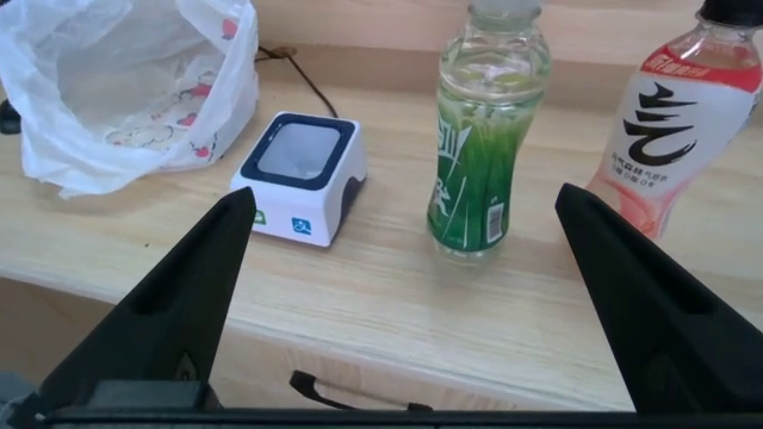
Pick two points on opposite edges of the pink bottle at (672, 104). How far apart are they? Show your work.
Actual size ≈ 6.7 cm
Opposite edges: (633, 74), (726, 144)
Size in pixels = √((726 - 633)² + (144 - 74)²) = 116 px
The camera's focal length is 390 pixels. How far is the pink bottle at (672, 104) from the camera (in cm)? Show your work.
Depth = focal length × actual size / size in pixels = 390 × 6.7 / 116 = 22.5 cm
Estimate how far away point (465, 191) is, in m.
0.285
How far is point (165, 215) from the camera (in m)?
0.435
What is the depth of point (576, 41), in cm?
56.7
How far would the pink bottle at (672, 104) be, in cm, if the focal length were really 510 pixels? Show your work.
Depth = focal length × actual size / size in pixels = 510 × 6.7 / 116 = 29.5 cm
